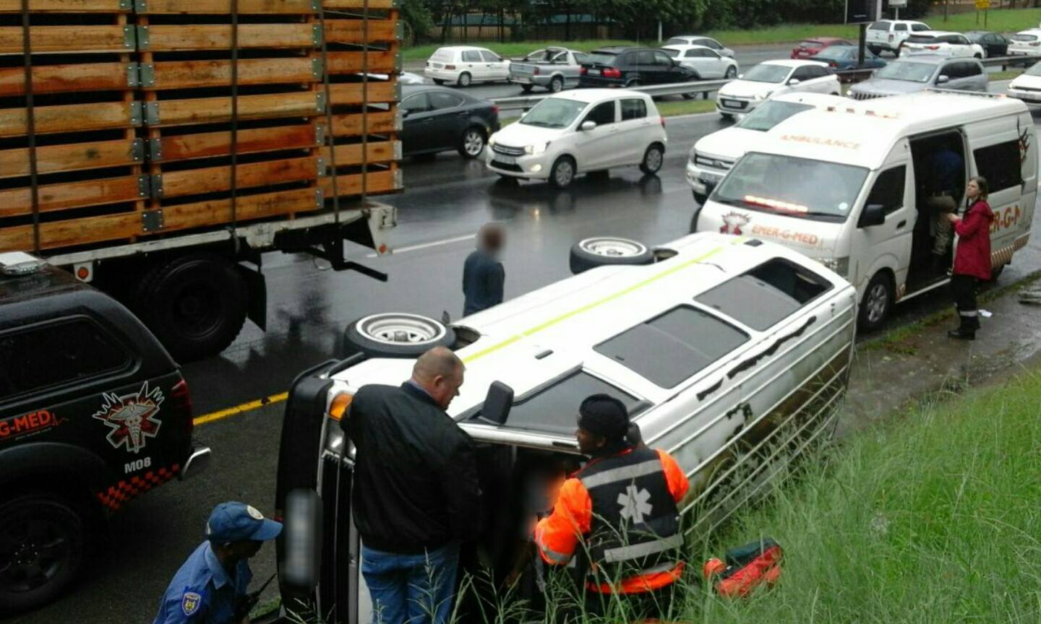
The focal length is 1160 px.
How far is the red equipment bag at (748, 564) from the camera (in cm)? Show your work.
Endpoints: (712, 582), (782, 551)
Physical size ≈ 32.0 cm
Size in pixels = sqrt((782 - 712)^2 + (582 - 551)^2) = 77 px
Depth = focal length * physical size / size in pixels = 1160 * 32.0 / 77 = 482.1 cm
